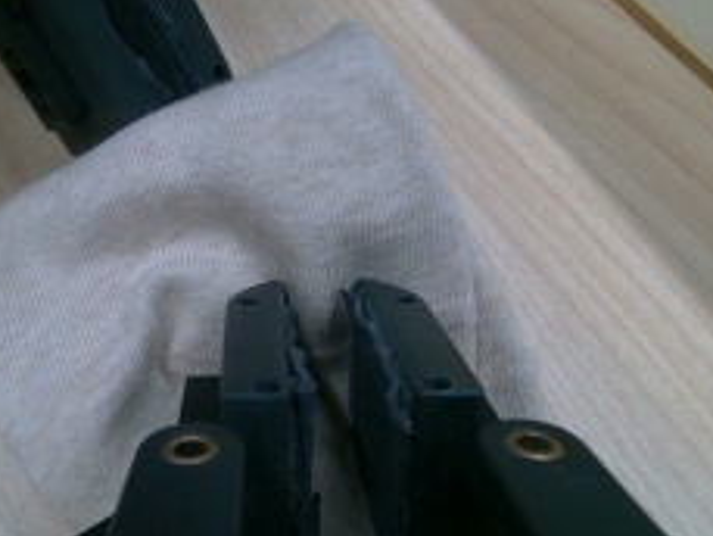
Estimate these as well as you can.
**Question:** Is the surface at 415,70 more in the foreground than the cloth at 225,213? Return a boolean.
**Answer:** false

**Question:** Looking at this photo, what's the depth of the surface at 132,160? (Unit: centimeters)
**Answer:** 8.8

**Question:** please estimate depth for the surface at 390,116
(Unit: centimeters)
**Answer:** 9.1

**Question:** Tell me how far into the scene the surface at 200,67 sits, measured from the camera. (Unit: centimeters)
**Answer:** 12.1

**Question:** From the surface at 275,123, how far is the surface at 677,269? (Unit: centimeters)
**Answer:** 9.4

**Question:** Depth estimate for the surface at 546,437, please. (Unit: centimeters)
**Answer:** 7.0

